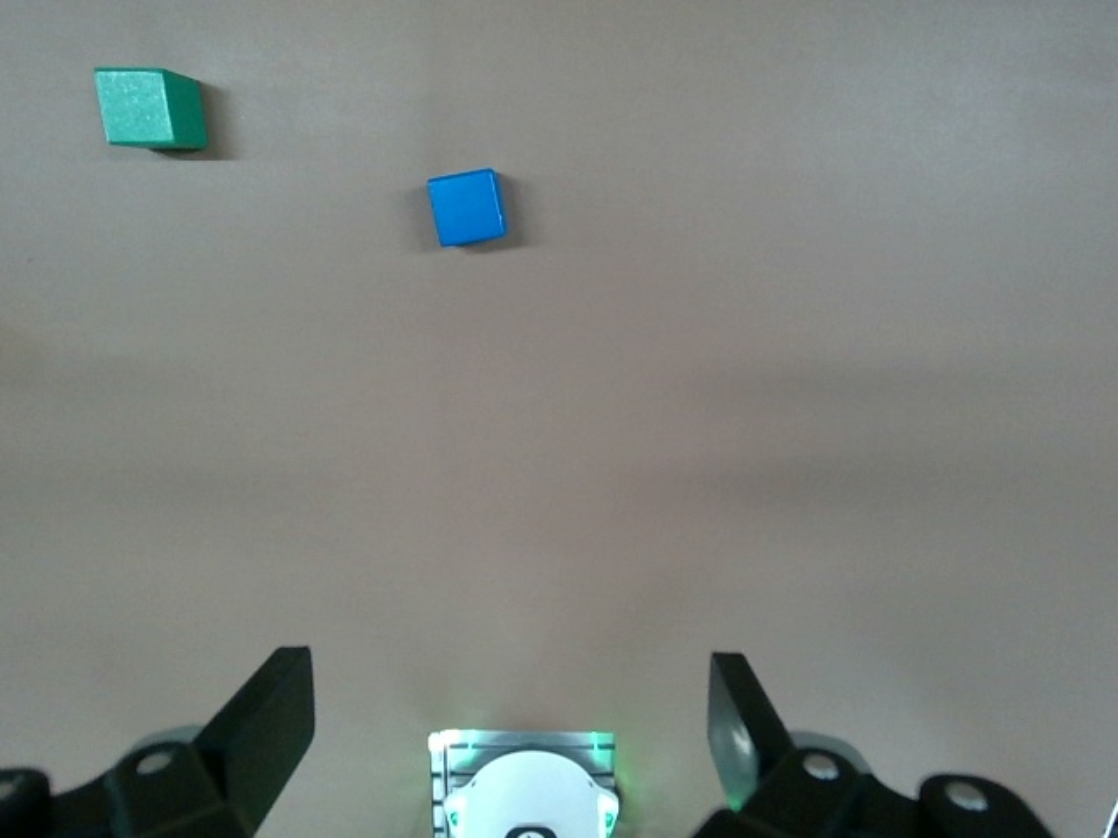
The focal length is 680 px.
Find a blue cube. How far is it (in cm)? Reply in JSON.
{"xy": [467, 208], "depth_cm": 50.1}
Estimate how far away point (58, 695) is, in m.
0.68
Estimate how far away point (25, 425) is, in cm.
59.7
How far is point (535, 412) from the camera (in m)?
0.60
